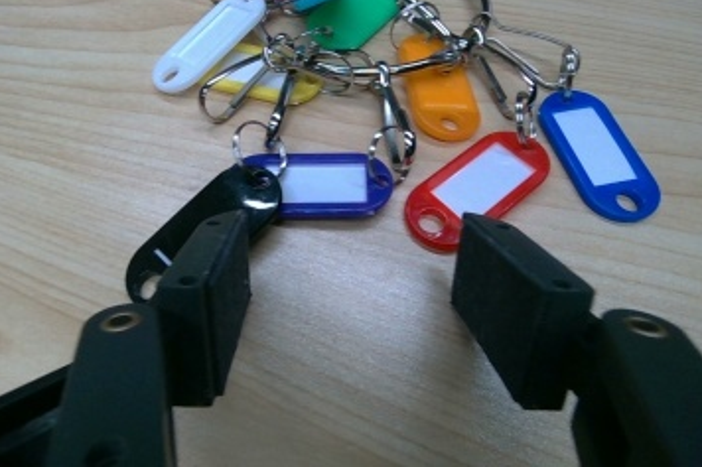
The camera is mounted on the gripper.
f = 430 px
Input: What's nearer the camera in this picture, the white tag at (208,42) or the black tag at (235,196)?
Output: The black tag is the nearer one.
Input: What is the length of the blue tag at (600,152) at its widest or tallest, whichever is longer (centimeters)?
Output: Estimated 4.8 centimeters.
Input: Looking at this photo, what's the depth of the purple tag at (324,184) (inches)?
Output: About 4.7 inches from the camera.
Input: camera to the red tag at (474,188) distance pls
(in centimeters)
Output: Roughly 12.2 centimeters from the viewpoint.
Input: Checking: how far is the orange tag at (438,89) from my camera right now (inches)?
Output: Depth: 5.4 inches.
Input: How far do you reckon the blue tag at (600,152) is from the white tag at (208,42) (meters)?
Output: Around 0.130 meters.
